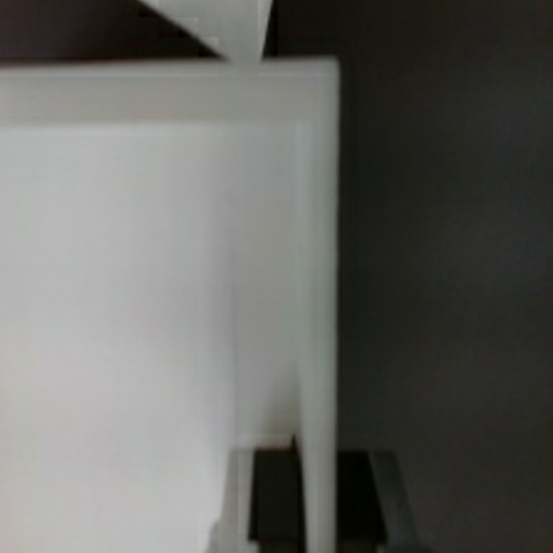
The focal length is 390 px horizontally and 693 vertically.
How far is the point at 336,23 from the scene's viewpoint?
0.538 ft

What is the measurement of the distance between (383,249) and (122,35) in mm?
123

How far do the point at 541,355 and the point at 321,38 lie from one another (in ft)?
0.44

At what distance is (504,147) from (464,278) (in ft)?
0.12

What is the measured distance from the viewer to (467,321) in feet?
0.60

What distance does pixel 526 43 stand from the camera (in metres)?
0.17

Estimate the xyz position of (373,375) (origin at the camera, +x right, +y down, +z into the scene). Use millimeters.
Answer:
(46, 27, 187)

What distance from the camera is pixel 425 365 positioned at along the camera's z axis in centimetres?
18.6

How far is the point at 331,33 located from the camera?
165 mm

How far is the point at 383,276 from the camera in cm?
18.0

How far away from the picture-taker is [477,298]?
0.18m

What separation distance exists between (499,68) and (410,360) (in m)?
0.08

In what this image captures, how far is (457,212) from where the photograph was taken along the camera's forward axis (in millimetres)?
175

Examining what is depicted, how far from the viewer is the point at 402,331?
184 mm

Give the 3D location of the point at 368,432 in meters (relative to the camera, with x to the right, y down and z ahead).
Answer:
(0.045, 0.043, 0.191)

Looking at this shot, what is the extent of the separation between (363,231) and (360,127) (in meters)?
0.03

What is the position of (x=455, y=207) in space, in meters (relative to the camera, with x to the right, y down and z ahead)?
(0.080, -0.018, 0.175)
